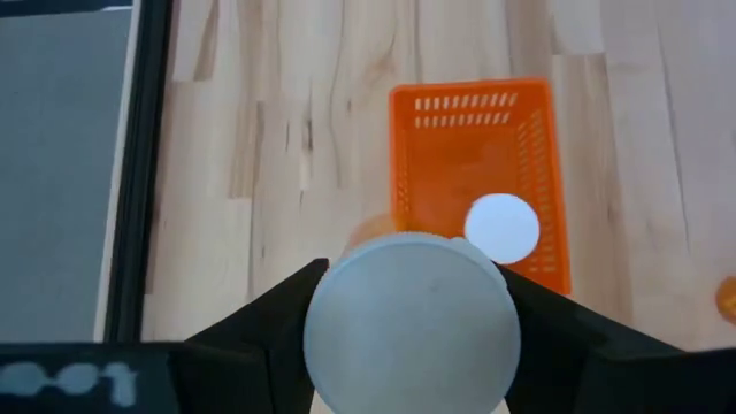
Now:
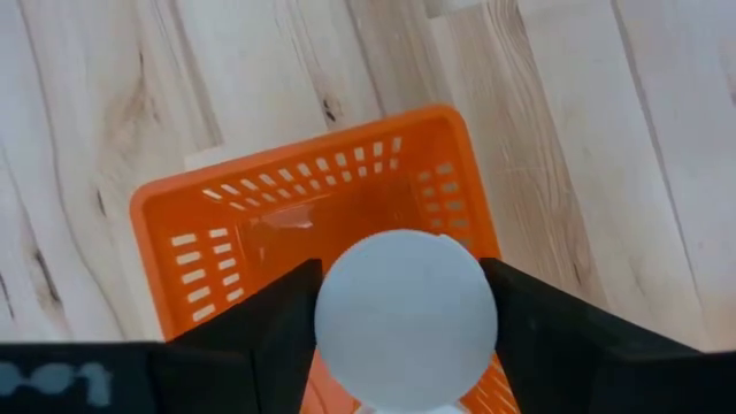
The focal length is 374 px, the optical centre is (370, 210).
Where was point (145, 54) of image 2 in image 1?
[395, 40]
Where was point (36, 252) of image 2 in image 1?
[309, 120]
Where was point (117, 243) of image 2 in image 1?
[351, 127]
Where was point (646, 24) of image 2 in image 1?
[683, 85]
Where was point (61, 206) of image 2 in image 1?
[329, 102]
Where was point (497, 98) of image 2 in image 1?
[582, 104]
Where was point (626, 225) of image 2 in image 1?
[647, 193]
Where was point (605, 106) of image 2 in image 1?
[647, 123]
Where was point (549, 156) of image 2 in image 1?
[606, 142]
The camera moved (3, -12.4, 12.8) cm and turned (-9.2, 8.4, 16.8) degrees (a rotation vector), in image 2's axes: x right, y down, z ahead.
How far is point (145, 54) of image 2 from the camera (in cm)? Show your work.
Same point in image 1: (395, 40)
Lens distortion: small
With the camera's turn undone = (395, 40) rotated by (9.2, -8.4, -16.8) degrees = (275, -32)
Disparity in x = 275 - 145 = 130 px
Pixels from centre = 275 - 370 = -95 px
Depth = (focal length * move right - pixels from centre * move ahead) / disparity = (374 * 3 - (-95) * 12.8) / 130 = (1122 - (-1216)) / 130 = 2338 / 130 = 18.0 cm
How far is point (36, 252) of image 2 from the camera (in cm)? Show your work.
Same point in image 1: (309, 120)
Lens distortion: small
With the camera's turn undone = (309, 120) rotated by (9.2, -8.4, -16.8) degrees = (212, 81)
Disparity in x = 212 - 36 = 176 px
Pixels from centre = 212 - 370 = -158 px
Depth = (focal length * move right - pixels from centre * move ahead) / disparity = (374 * 3 - (-158) * 12.8) / 176 = (1122 - (-2022.4)) / 176 = 3144.4 / 176 = 17.9 cm
